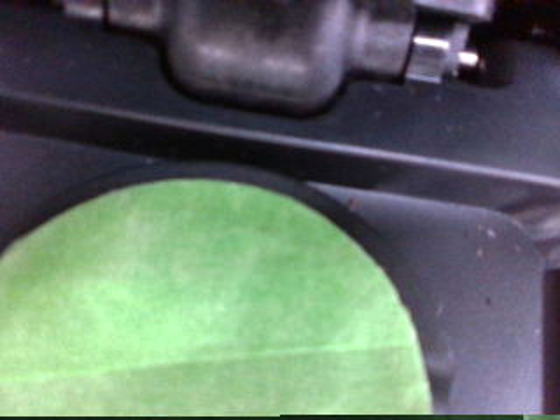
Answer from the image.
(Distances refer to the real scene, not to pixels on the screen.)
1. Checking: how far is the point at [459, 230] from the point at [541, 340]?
1.8 cm
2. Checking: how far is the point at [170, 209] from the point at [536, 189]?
4.7 cm
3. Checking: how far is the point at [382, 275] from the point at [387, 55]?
2.8 cm
